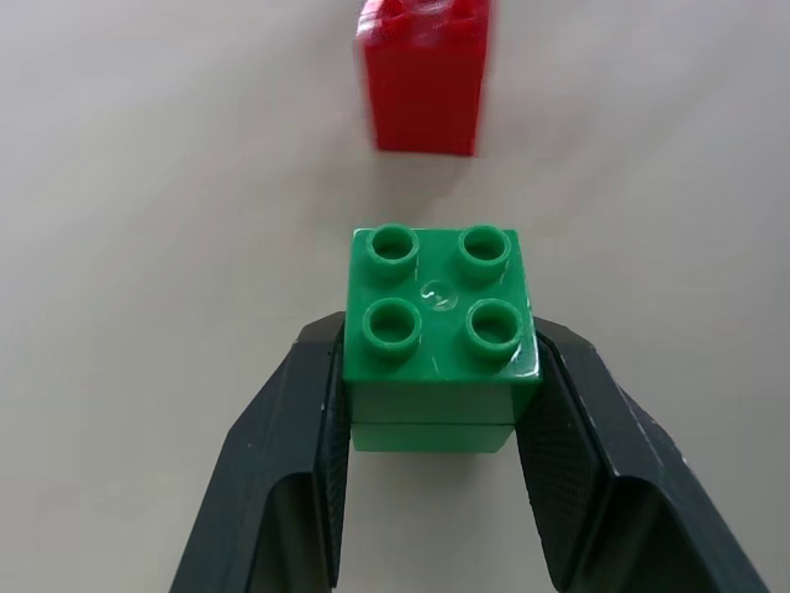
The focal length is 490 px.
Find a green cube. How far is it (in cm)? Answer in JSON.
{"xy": [438, 326], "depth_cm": 7.9}
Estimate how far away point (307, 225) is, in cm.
14.3
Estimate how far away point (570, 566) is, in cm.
6.7
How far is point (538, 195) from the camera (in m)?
0.139
